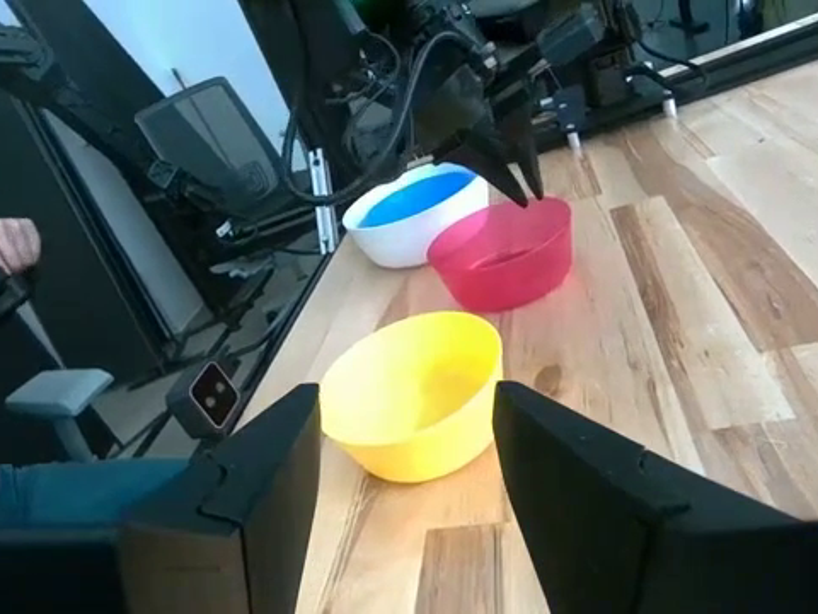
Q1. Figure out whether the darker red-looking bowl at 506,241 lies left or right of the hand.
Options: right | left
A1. right

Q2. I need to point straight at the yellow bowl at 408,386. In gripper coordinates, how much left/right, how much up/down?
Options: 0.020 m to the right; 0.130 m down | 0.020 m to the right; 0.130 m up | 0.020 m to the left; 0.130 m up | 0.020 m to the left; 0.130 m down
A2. 0.020 m to the right; 0.130 m down

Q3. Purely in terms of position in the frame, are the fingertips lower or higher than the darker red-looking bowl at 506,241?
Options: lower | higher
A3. lower

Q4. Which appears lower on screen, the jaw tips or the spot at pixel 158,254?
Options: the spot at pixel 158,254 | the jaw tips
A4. the jaw tips

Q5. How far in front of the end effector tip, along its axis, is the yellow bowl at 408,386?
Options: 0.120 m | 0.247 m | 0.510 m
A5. 0.247 m

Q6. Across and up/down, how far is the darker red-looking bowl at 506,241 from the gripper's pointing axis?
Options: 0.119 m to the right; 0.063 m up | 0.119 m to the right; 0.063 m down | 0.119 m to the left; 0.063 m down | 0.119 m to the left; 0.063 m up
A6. 0.119 m to the right; 0.063 m down

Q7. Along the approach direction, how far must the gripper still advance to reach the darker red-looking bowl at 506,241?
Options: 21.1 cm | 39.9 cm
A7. 39.9 cm

